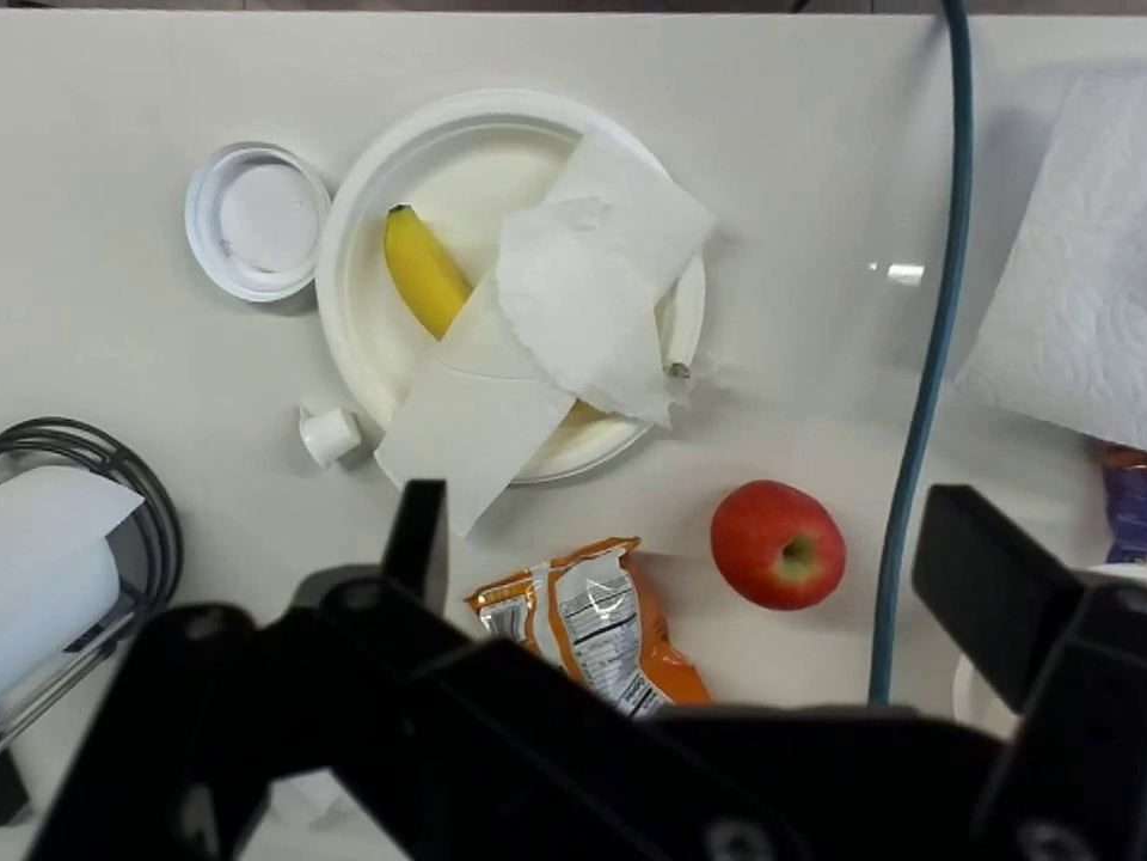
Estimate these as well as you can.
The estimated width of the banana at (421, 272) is 36 mm.
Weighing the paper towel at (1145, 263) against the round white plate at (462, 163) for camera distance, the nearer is the paper towel.
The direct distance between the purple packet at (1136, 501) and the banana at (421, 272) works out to 414 mm.
